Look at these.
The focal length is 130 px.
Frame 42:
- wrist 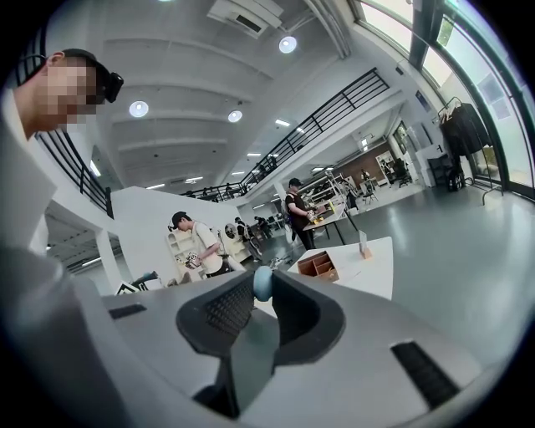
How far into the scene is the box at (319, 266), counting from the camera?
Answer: About 0.63 m
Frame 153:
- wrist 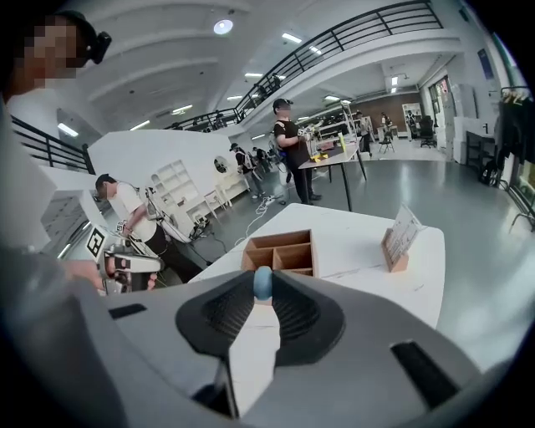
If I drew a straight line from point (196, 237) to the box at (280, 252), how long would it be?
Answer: About 3.06 m
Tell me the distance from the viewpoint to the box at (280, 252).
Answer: About 0.32 m
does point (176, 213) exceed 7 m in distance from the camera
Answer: No
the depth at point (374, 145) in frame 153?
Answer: About 3.15 m
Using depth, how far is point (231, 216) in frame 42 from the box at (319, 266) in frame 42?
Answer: About 4.43 m
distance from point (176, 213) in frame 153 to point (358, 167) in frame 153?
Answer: About 4.86 m
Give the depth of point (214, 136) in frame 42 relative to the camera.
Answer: About 5.06 m
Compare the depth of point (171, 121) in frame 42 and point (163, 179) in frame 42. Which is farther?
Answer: Point (163, 179) in frame 42
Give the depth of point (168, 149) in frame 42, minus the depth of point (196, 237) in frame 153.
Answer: 1.53 m
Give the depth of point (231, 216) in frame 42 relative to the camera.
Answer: About 4.74 m
